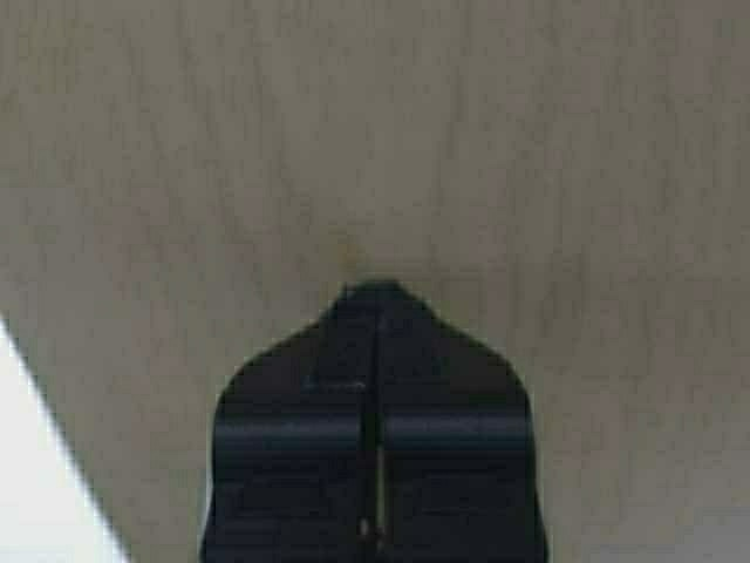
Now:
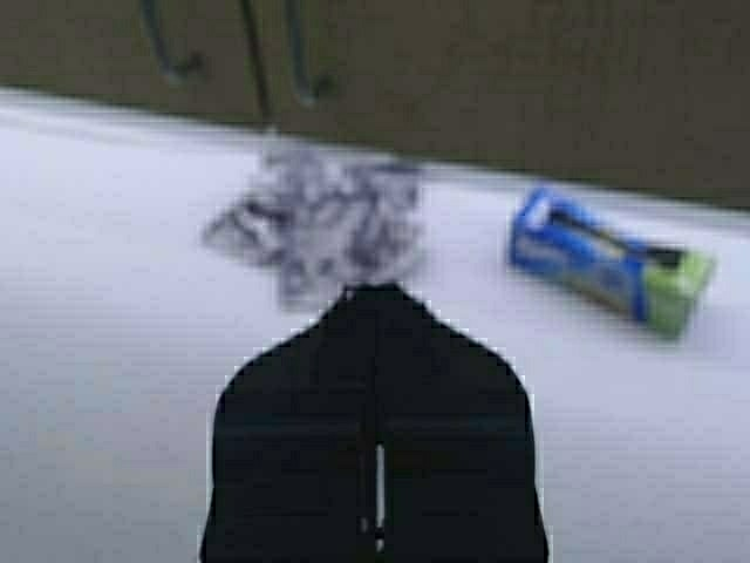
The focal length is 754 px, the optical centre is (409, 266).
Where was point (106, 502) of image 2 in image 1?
out of view
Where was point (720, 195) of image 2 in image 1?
out of view
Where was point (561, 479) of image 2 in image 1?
out of view
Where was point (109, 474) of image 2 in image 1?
out of view
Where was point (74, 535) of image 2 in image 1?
out of view
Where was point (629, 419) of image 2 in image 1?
out of view
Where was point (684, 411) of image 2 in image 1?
out of view
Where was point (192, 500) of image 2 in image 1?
out of view
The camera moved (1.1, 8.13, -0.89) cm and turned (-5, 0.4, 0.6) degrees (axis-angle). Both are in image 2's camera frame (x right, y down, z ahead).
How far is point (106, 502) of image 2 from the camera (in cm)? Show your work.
Match in image 1: out of view, so can't triangulate
Depth by eye ≈ 60.3 cm
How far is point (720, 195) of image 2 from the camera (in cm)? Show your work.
Match in image 1: out of view, so can't triangulate
Depth by eye ≈ 36.4 cm
